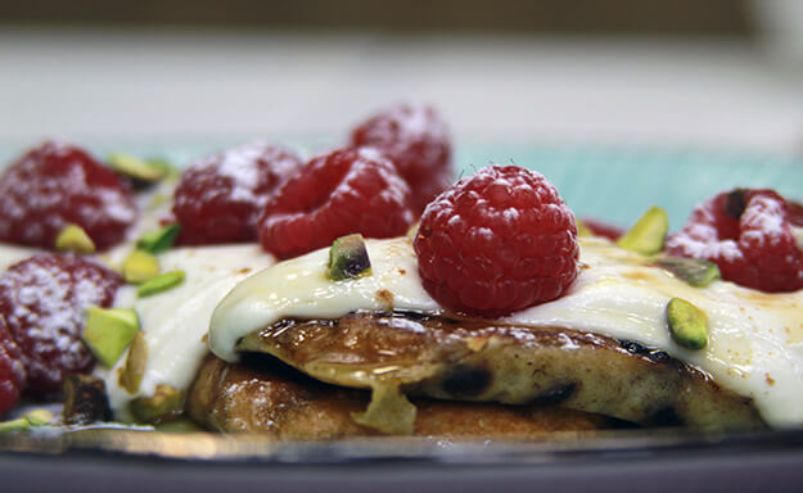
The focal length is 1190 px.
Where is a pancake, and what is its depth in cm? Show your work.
Location: (501, 370)
Edge pixels: (243, 339), (752, 405)
Apparent size = √((752 - 243)² + (405 - 339)²) = 513 px
Actual size ≈ 6.7 cm
Distance = focal length · actual size / apparent size = 1190 · 6.7 / 513 = 15.5 cm
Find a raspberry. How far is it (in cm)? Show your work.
Location: (497, 243)
Edge pixels: (419, 263), (574, 224)
Apparent size = √((574 - 419)² + (263 - 224)²) = 160 px
Actual size ≈ 2.1 cm
Distance = focal length · actual size / apparent size = 1190 · 2.1 / 160 = 15.6 cm
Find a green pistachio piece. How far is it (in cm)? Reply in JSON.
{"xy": [690, 270], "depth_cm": 17.3}
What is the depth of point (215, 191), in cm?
19.8
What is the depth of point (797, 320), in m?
0.163
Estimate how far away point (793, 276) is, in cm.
17.5
